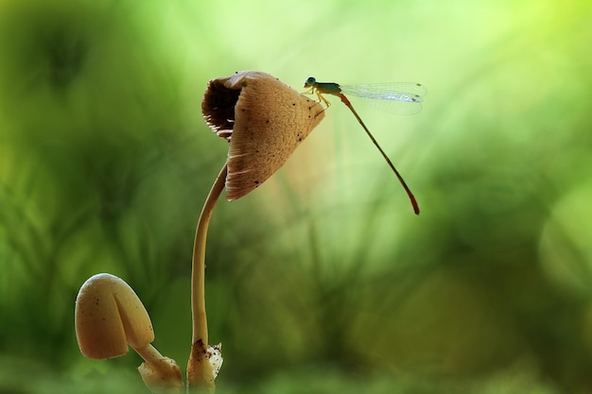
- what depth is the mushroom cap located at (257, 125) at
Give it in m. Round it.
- 0.15 meters.
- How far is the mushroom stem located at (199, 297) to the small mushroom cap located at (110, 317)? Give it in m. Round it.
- 0.02 meters.
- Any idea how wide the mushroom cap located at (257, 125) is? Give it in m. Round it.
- 0.02 meters.
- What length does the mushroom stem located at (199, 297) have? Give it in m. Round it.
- 0.04 meters.
